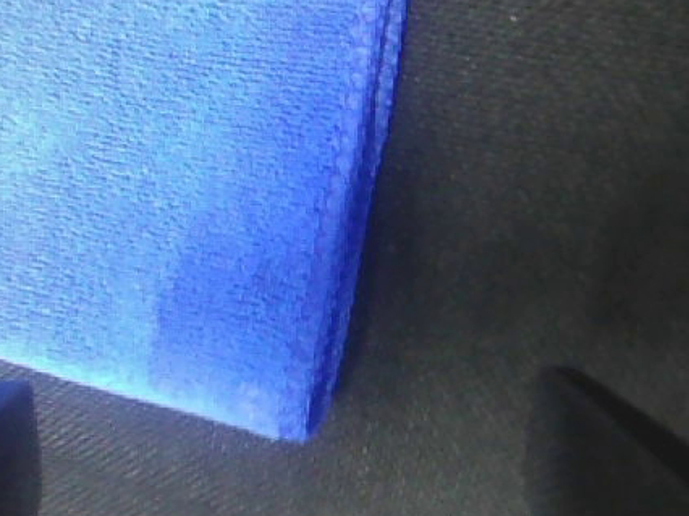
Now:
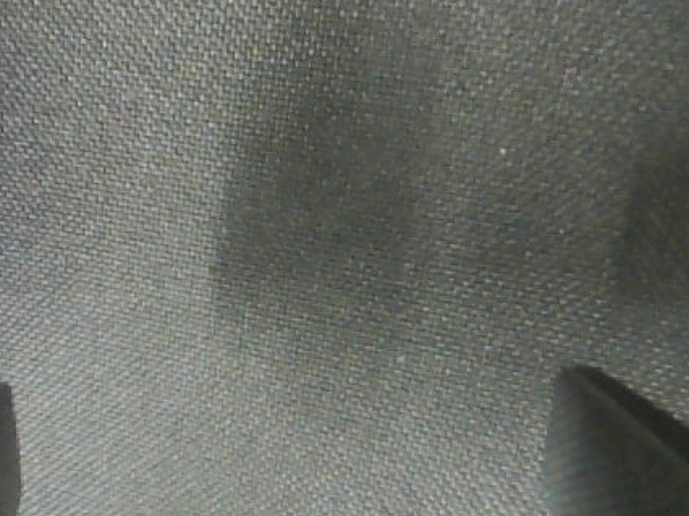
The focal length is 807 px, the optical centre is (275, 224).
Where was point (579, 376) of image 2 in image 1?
on the gripper
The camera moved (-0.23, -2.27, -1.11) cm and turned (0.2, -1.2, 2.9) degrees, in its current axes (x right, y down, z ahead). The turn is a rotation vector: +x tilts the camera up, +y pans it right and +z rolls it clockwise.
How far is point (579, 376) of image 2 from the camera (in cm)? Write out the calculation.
Match in image 1: it moves with the camera, so can't triangulate
Depth by eye ≈ 11.3 cm
